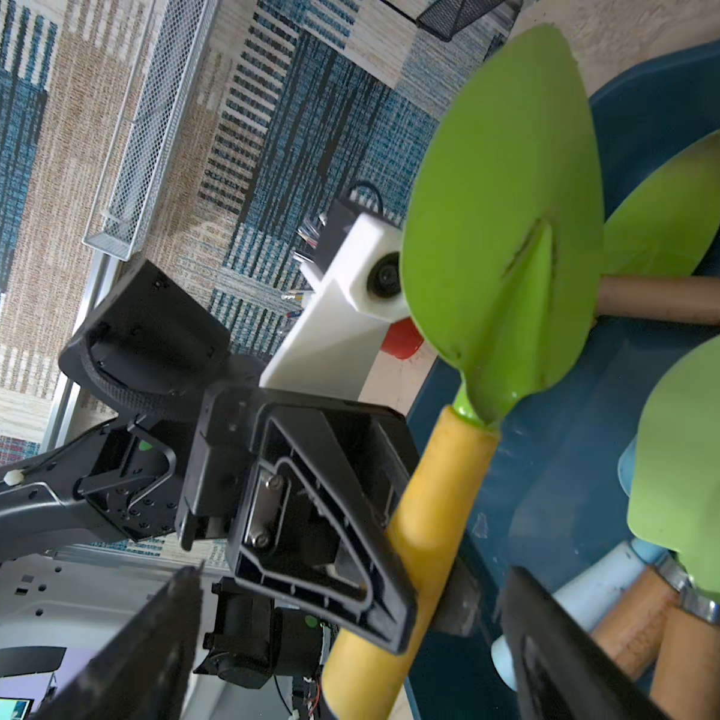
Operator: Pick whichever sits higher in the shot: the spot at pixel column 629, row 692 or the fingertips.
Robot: the fingertips
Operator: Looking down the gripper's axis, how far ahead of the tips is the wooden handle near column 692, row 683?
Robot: about 3 centimetres
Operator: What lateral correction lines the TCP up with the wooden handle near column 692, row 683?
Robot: 14 centimetres right
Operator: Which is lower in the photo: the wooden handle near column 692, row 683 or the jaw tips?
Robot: the wooden handle near column 692, row 683
